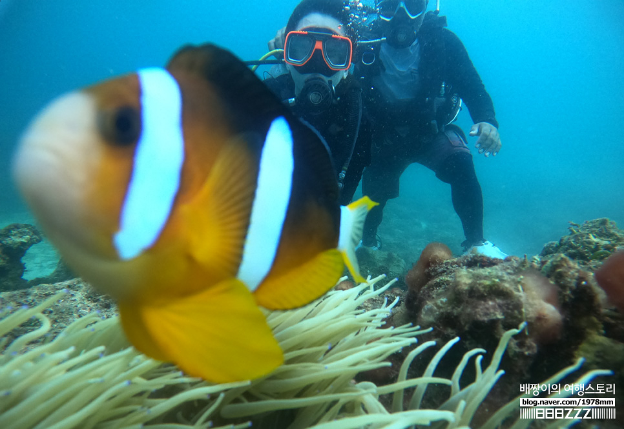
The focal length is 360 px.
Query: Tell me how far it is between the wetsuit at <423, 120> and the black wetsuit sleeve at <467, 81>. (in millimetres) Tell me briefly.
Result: 222 millimeters
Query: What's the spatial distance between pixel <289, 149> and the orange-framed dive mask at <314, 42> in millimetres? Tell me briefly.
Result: roughly 791 millimeters
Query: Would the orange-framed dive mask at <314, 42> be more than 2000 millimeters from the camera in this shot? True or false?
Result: false
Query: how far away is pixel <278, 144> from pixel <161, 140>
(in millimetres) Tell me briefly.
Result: Roughly 92 millimeters in a straight line.
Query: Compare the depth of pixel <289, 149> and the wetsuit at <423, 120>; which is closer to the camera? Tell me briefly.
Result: That would be pixel <289, 149>.
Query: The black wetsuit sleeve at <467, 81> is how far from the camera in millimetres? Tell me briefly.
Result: Approximately 1307 millimeters.
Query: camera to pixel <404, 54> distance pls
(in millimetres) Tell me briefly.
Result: Pixel <404, 54> sits about 1288 millimeters away.
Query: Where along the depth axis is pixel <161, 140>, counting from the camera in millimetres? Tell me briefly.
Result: 277 millimeters.
